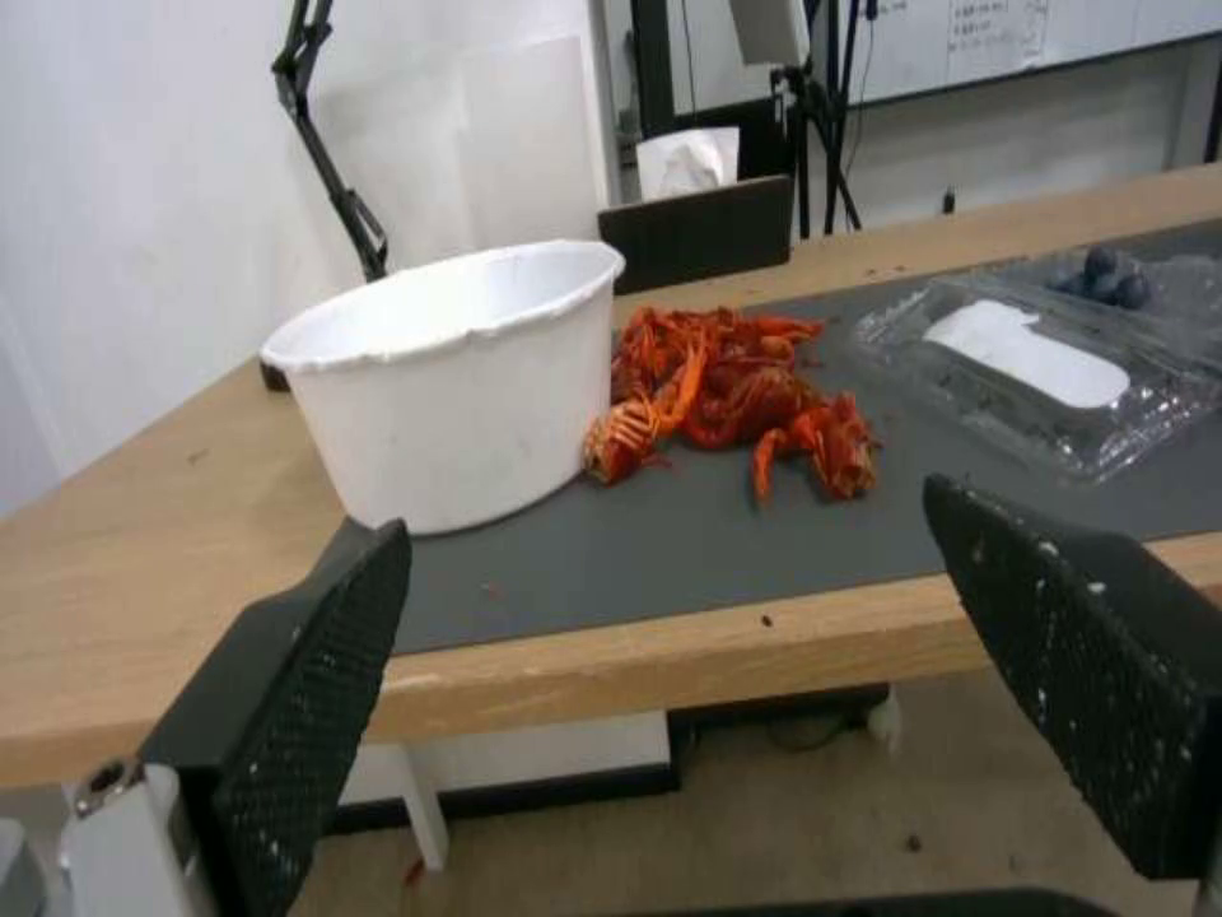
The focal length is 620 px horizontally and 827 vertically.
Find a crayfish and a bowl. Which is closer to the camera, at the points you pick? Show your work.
Crayfish: at (733, 389), depth ~ 38.4 cm
Bowl: at (446, 381), depth ~ 31.6 cm
Comparison: 31.6 < 38.4
Closer to the camera: bowl
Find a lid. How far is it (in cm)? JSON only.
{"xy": [1031, 364], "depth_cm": 34.5}
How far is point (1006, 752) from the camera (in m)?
1.110
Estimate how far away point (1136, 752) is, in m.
0.069
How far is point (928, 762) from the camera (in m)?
1.124
